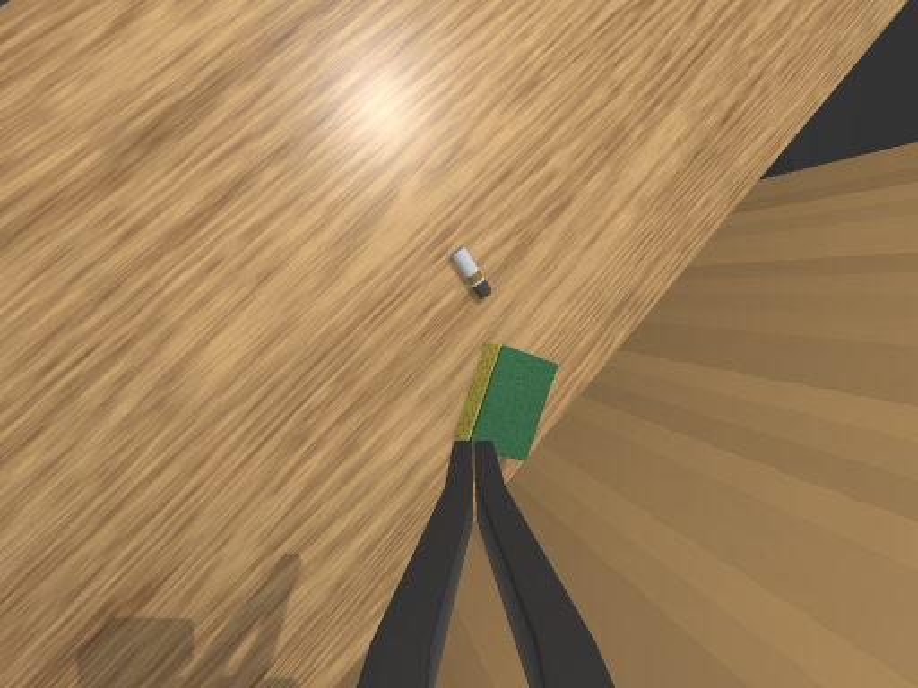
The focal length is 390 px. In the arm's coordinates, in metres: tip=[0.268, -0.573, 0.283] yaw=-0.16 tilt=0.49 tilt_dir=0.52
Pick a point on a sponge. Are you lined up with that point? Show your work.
Sponge: at (506, 400)
Where the gripper would land: (360, 348)
Gap right in the image ≈ 0.124 m
Gap up in the image ≈ -0.053 m
Image right, in the arm's axes = (cos(yaw), sin(yaw)) = (cos(-0.16), sin(-0.16)) = (0.987, -0.159)
Image up, in the arm's axes = (-sin(yaw), cos(yaw)) = (0.159, 0.987)
Move = gap right · image right + gap up · image up = 0.124 · (0.987, -0.159) + (-0.053) · (0.159, 0.987) = (0.114, -0.072) m
New position = tip + move = (0.268, -0.573) + (0.114, -0.072) = (0.382, -0.645) m
Length of the move = √(0.114² + (-0.072)²) = 0.135 m
Lined up (within 0.02 m)? 0.135 ≥ 0.02, so no
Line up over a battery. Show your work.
Battery: at (472, 273)
Where the gripper would land: (360, 348)
Gap right in the image ≈ 0.101 m
Gap up in the image ≈ 0.064 m
Image right, in the arm's axes = (cos(yaw), sin(yaw)) = (cos(-0.16), sin(-0.16)) = (0.987, -0.159)
Image up, in the arm's axes = (-sin(yaw), cos(yaw)) = (0.159, 0.987)
Move = gap right · image right + gap up · image up = 0.101 · (0.987, -0.159) + 0.064 · (0.159, 0.987) = (0.110, 0.047) m
New position = tip + move = (0.268, -0.573) + (0.110, 0.047) = (0.378, -0.526) m
Length of the move = √(0.110² + 0.047²) = 0.120 m
Already lined up (within 0.02 m)? 0.120 ≥ 0.02, so no
